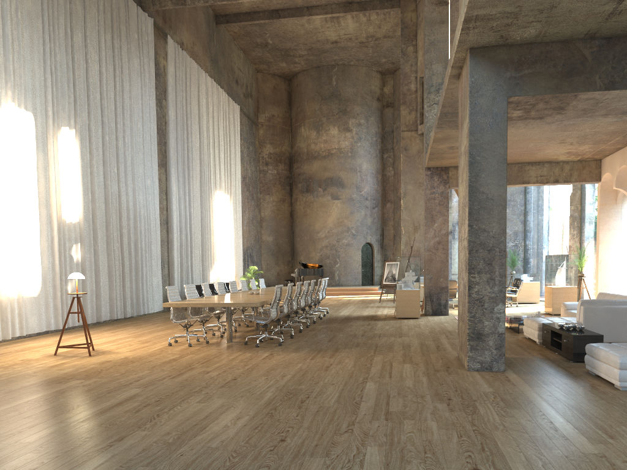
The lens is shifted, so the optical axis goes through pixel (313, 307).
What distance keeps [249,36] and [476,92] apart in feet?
66.7

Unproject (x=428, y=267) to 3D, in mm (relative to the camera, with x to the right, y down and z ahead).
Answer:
(3011, -1065, 14112)

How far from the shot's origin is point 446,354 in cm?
787

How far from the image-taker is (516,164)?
44.5ft

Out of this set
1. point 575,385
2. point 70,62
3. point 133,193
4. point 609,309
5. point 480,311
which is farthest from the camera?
point 133,193

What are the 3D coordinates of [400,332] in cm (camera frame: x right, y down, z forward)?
(171, 49, 1062)

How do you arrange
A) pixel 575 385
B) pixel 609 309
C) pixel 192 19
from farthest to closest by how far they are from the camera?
pixel 192 19 → pixel 609 309 → pixel 575 385

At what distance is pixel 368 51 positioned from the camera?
84.1ft

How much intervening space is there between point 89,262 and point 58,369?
6018 mm

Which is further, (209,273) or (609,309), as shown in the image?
(209,273)

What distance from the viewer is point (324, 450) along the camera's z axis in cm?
382

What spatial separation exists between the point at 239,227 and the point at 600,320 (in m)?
18.1

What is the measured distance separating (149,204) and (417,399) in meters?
12.4

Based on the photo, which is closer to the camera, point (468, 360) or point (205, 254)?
point (468, 360)

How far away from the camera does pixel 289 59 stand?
26.4 metres

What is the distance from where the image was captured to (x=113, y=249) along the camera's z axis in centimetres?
1366

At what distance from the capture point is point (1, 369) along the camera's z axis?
724cm

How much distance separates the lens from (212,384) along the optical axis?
6.06 meters

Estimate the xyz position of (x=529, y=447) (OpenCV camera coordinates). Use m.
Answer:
(1.53, 0.99, 3.81)

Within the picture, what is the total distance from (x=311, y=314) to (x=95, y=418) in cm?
1036

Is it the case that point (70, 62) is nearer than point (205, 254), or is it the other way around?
point (70, 62)

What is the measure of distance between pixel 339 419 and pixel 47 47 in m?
10.7

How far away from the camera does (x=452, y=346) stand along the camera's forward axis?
28.4 ft
